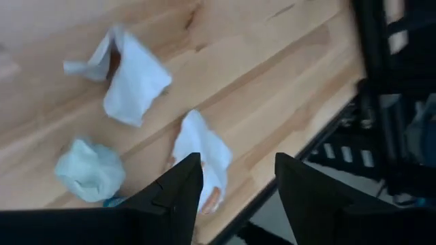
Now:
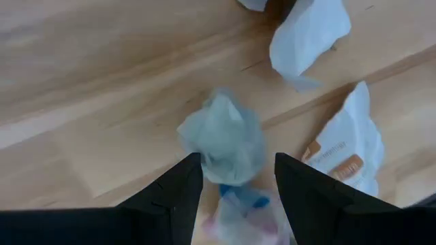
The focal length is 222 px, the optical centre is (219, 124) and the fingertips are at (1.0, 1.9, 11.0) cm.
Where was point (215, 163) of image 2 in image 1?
[85, 187]
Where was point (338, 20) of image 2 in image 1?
[156, 76]
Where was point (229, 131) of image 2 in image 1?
[88, 162]
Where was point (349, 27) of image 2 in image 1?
[170, 79]
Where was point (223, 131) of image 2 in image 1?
[84, 163]
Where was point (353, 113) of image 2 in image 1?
[191, 131]
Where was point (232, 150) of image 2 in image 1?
[94, 174]
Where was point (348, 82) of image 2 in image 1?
[185, 111]
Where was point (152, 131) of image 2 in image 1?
[33, 176]
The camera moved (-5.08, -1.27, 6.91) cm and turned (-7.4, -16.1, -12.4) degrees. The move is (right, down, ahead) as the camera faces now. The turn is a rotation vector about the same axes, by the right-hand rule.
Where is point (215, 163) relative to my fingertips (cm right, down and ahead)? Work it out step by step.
Same point in image 1: (85, 187)
Lens distortion: small
Corrected for the turn = (85, 187) rotated by (7.4, 16.1, 12.4) degrees = (155, 132)
Parallax in x = 155 - 215 = -60 px
Pixels from centre = 155 - 219 = -64 px
Depth = (focal length · move right - pixels from centre · move ahead) / parallax = (222 · (-5.08) - (-64) · 6.91) / (-60) = (-1127.76 - (-442.24)) / (-60) = -685.52 / (-60) = 11.4 cm
Right of the camera = (x - centre x) · depth / focal length = (215 - 219) · 11.4 / 222 = -0.2 cm
Down from the camera = (y - centre y) · depth / focal length = (163 - 124) · 11.4 / 222 = 2.0 cm
From the fingertips = (right, down, depth) - fingertips = (-0.2, 2.0, 11.4) - (1.0, 1.9, 11.0) = (-1.2, 0.1, 0.4) cm
Is that point where the fingertips would close? yes
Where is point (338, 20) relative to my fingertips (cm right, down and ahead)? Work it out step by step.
Same point in image 1: (156, 76)
Lens distortion: small
Corrected for the turn = (156, 76) rotated by (7.4, 16.1, 12.4) degrees = (233, 41)
Parallax in x = 233 - 338 = -105 px
Pixels from centre = 233 - 219 = 14 px
Depth = (focal length · move right - pixels from centre · move ahead) / parallax = (222 · (-5.08) - 14 · 6.91) / (-105) = (-1127.76 - 96.74) / (-105) = -1224.5 / (-105) = 11.7 cm
Right of the camera = (x - centre x) · depth / focal length = (338 - 219) · 11.7 / 222 = 6.3 cm
Down from the camera = (y - centre y) · depth / focal length = (20 - 124) · 11.7 / 222 = -5.5 cm
From the fingertips = (right, down, depth) - fingertips = (6.3, -5.5, 11.7) - (1.0, 1.9, 11.0) = (5.3, -7.4, 0.7) cm
Is that point where the fingertips would close? no
